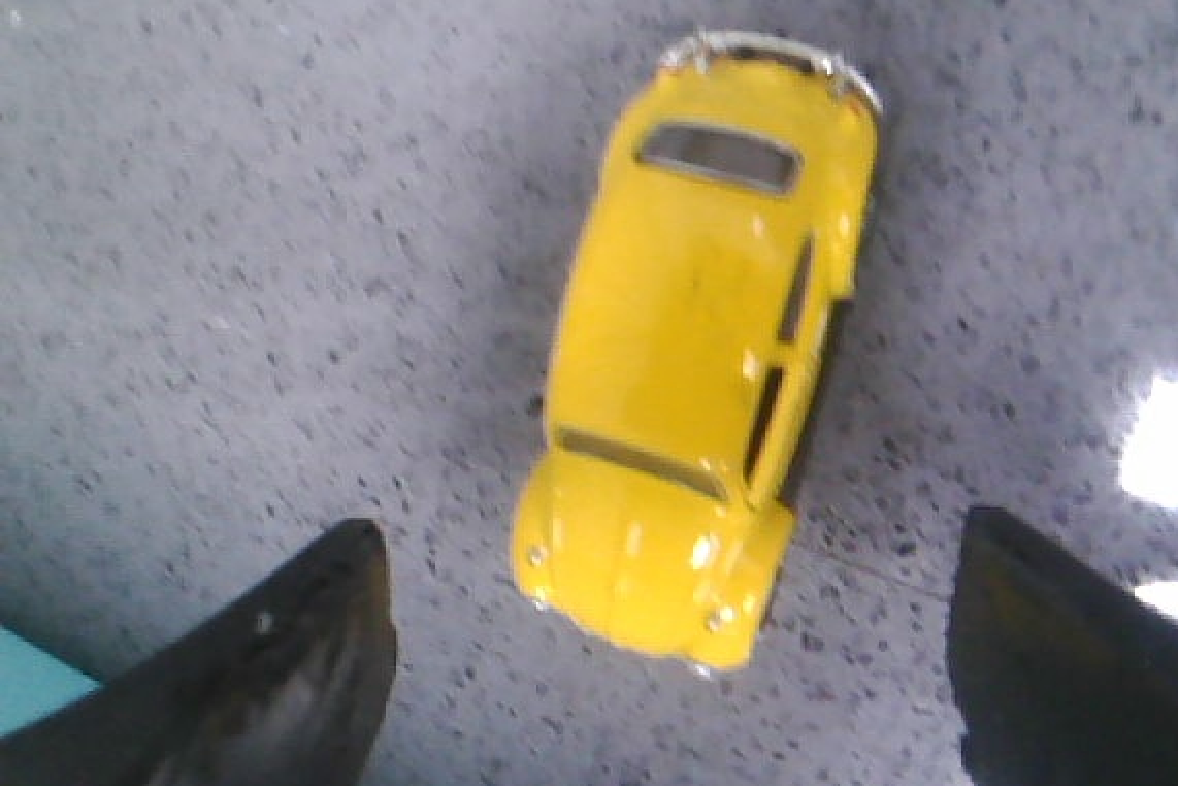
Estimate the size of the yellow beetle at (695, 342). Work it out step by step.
True size ≈ 10.6 cm
Endpoints: (620, 644), (772, 38)
Size in the image = √((772 − 620)² + (644 − 38)²) = 625 px
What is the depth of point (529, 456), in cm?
20.2
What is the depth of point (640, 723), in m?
0.20
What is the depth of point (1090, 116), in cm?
17.3
